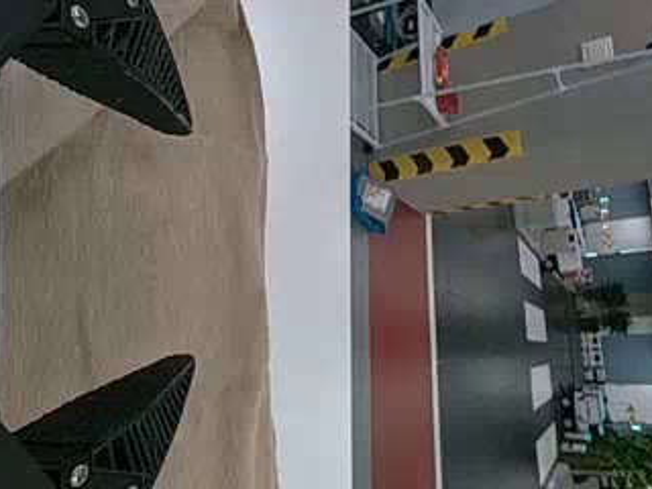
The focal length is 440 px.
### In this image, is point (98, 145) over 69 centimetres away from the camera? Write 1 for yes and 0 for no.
0

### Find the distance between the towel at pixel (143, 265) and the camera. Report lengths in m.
~0.301 metres

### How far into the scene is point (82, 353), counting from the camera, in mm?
~264 millimetres

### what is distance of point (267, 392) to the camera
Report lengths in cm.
~36.9 centimetres

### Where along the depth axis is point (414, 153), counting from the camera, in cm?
~224.6 centimetres

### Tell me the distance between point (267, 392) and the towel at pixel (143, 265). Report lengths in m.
~0.146 metres

